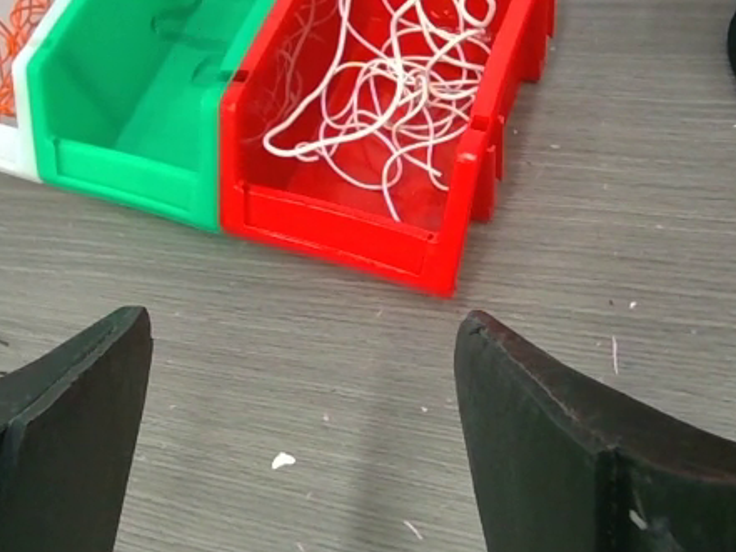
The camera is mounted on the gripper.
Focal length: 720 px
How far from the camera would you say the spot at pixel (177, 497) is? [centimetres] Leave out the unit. 33.1
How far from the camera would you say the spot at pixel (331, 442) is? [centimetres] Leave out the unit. 32.9
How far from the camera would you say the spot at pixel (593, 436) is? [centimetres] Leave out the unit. 8.5
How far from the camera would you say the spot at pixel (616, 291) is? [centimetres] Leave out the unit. 33.4
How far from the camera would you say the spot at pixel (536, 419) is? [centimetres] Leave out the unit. 9.9
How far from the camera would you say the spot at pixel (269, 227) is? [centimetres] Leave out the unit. 34.0
